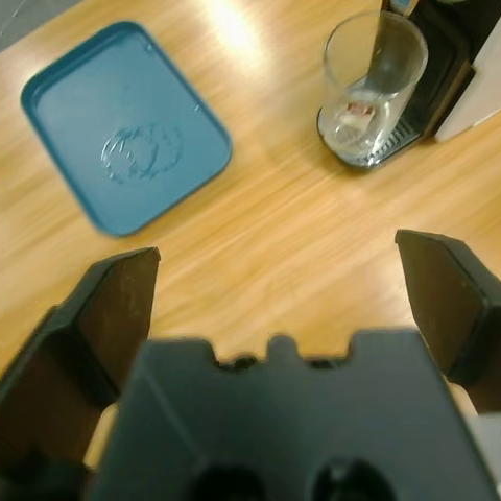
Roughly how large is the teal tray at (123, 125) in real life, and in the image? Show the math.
True span ≈ 16.8 cm
Opposite edges: (61, 171), (187, 83)
Span in pixels = √((187 - 61)² + (171 - 83)²) = 154 px
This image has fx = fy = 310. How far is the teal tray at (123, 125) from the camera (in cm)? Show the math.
Depth = focal length · true span / span in pixels = 310 · 16.8 / 154 = 33.8 cm
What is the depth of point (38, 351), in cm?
6.6
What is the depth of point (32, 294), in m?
0.318
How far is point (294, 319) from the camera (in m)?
0.295
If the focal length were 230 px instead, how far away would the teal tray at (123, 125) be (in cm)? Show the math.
Depth = focal length · true span / span in pixels = 230 · 16.8 / 154 = 25.1 cm
